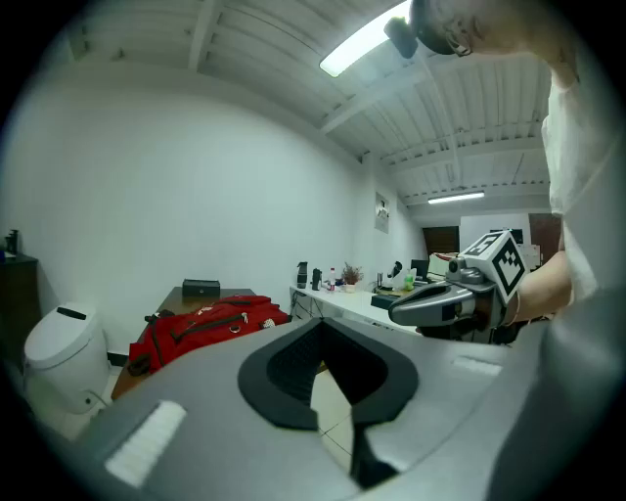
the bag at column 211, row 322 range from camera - 1.2 feet.
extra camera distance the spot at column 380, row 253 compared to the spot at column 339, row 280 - 2.0 feet.
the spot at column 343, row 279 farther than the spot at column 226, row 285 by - 1.0 feet.
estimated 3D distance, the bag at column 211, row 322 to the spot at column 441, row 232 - 18.5 feet.
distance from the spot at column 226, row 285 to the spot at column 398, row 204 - 12.3 feet.
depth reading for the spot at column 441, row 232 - 12.7 feet.
